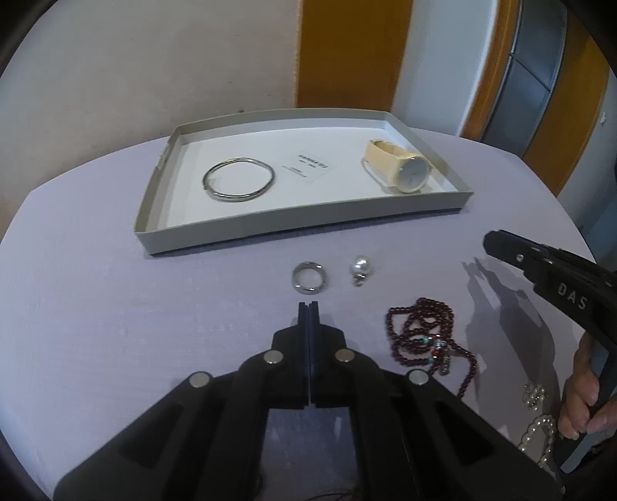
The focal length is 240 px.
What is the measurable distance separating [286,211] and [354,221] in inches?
2.44

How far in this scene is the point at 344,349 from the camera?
83 mm

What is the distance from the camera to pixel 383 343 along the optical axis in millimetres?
131

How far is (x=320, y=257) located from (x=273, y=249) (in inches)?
1.33

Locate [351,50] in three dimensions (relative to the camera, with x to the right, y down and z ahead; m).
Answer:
(0.060, -0.287, 0.241)

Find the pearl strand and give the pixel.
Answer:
[538,432]

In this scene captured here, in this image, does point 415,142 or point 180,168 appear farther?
point 415,142

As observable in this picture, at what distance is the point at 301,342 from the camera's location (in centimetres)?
9.1

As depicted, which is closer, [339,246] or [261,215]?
[261,215]

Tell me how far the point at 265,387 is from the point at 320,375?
19 millimetres

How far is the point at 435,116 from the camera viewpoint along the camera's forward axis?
360mm

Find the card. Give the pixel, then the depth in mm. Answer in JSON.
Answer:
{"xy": [312, 167], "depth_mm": 230}

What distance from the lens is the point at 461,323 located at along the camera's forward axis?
0.457ft

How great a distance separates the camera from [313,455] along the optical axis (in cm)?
8.9

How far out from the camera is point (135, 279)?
0.14 meters

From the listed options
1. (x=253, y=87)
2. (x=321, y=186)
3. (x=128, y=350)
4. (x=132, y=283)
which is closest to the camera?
(x=128, y=350)

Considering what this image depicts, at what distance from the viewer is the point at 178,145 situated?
0.784 ft

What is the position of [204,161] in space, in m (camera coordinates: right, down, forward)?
(-0.114, -0.100, 0.230)

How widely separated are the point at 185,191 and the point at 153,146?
15.3cm
